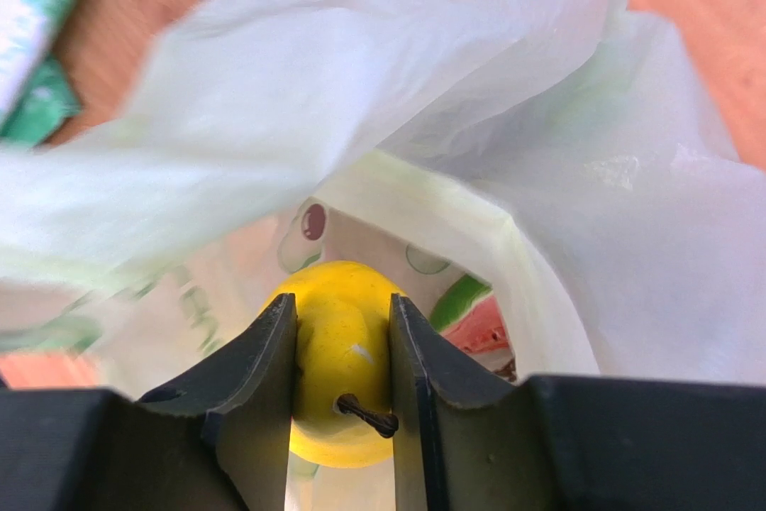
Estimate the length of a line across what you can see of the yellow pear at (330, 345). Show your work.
True span ≈ 6.5 cm
Edge pixels: (325, 466), (335, 261)
Apparent span = √((335 - 325)² + (466 - 261)²) = 205 px
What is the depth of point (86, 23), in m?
0.327
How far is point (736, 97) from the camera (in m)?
0.283
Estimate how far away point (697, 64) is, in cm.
28.4
